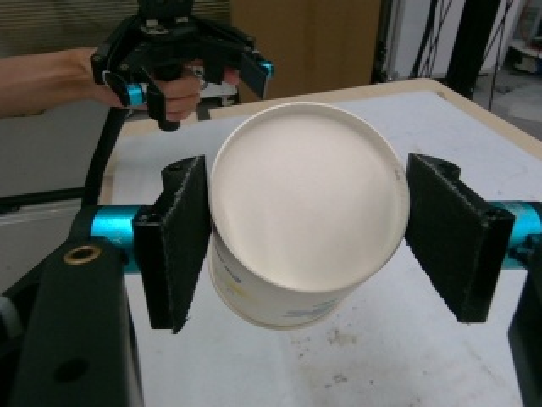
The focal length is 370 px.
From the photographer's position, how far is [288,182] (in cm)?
10.1

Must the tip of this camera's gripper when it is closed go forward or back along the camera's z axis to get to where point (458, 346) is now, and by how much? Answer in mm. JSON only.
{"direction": "forward", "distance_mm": 146}

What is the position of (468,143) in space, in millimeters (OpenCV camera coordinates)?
(258, -79, 474)

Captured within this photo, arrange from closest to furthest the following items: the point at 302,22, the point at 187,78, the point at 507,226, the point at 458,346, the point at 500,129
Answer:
the point at 507,226, the point at 458,346, the point at 187,78, the point at 500,129, the point at 302,22

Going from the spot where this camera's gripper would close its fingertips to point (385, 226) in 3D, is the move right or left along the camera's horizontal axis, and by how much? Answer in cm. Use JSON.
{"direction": "right", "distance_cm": 2.0}

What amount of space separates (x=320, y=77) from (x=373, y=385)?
1.871m

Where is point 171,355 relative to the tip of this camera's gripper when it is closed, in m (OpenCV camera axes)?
(-0.082, 0.102, 0.152)

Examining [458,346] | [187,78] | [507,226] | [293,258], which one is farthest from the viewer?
[187,78]

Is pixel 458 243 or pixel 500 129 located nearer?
pixel 458 243

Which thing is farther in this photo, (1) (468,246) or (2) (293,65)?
(2) (293,65)

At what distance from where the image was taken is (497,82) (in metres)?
2.355

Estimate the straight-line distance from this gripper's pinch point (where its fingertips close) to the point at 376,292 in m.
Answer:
0.211

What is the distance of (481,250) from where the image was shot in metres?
0.074

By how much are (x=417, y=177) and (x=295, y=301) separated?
0.047 meters

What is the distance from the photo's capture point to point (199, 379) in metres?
0.250

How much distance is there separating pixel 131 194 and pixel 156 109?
172mm

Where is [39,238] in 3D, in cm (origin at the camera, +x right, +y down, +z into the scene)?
(-73.2, 11.0, 117.3)

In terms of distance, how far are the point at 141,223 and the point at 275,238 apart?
0.036 meters

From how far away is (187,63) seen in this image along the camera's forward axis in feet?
1.116

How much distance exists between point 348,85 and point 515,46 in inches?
54.33

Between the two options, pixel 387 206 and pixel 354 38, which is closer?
pixel 387 206

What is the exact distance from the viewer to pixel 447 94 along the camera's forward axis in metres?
0.631

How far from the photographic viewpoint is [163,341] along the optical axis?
10.75 inches

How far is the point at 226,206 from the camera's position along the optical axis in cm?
9.8

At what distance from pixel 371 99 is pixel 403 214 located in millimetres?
541

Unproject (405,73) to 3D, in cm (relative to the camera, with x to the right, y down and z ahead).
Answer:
(75.6, -72.7, 204.3)

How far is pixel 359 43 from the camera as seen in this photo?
1.873m
